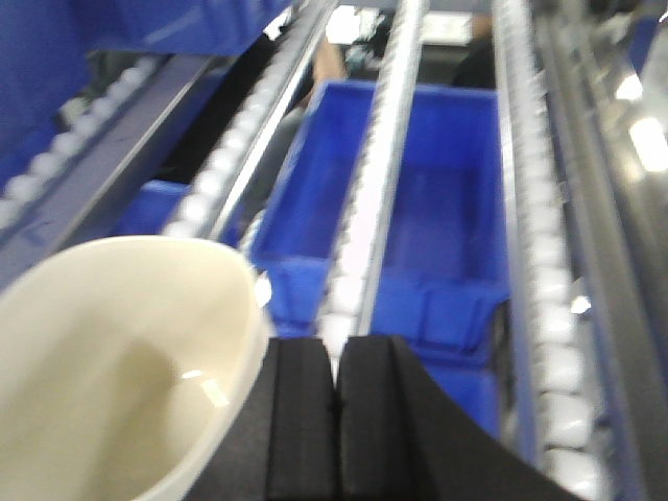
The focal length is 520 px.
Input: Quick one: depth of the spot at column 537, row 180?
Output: 48.1 cm
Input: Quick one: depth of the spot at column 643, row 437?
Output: 30.9 cm
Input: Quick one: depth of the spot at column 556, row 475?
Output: 28.7 cm
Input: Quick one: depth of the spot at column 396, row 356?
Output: 10.1 cm
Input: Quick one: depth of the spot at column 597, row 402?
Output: 33.6 cm
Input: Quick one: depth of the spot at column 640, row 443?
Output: 30.7 cm
